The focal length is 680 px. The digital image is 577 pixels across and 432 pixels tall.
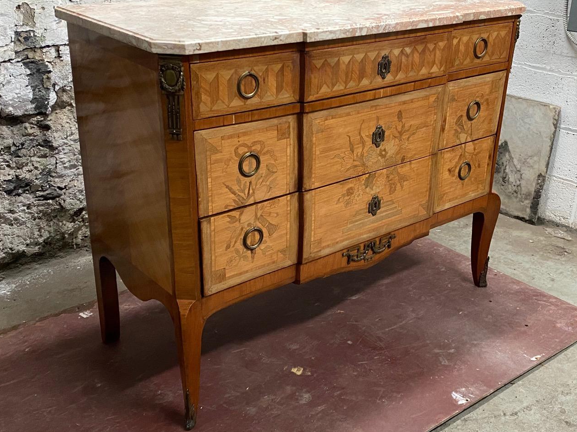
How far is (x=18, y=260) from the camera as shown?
8.54 ft

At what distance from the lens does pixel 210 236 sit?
1.64m

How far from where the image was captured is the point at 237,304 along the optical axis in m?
2.44

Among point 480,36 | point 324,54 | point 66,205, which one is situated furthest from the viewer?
point 66,205

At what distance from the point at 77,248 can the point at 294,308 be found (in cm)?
96

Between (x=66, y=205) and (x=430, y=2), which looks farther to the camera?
(x=66, y=205)

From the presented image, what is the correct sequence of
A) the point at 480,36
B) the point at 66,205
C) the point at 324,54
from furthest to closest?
the point at 66,205
the point at 480,36
the point at 324,54

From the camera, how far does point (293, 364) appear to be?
2071 millimetres

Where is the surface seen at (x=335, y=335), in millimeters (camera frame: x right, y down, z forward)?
(155, 391, 2219)

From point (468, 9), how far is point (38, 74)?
1.49 m

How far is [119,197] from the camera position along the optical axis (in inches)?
71.6

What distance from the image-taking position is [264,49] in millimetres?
1562

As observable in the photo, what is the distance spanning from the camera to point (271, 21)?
5.57ft

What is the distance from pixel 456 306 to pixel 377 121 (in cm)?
86

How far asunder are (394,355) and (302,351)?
0.29m

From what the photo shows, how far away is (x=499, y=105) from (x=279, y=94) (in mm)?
940

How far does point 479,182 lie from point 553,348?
23.6 inches

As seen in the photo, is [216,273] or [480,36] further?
[480,36]

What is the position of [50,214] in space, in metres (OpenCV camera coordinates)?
(-0.90, -0.01, 2.64)

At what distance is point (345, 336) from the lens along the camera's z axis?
221 centimetres

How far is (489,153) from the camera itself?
2.28 metres

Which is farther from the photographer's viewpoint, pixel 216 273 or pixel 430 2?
pixel 430 2

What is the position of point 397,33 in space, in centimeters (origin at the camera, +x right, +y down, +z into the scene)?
(29, -48, 179)
